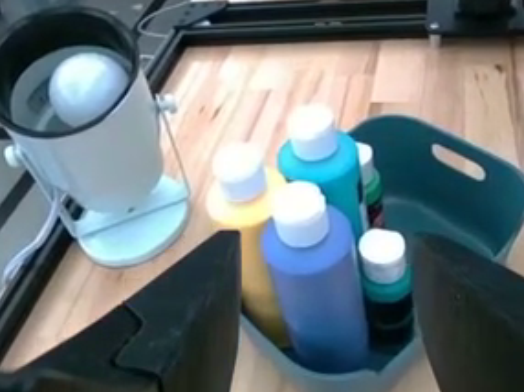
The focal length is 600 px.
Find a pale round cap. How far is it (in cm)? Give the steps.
Location: (383, 244)
Edges: (382, 229), (382, 283)
Size in the image = 283 − 229 = 54 px
True size ≈ 3.1 cm
Depth = focal length × true size / size in the image = 600 × 3.1 / 54 = 34.4 cm
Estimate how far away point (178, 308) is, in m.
0.074
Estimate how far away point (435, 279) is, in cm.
9.3
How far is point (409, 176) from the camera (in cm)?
47.9
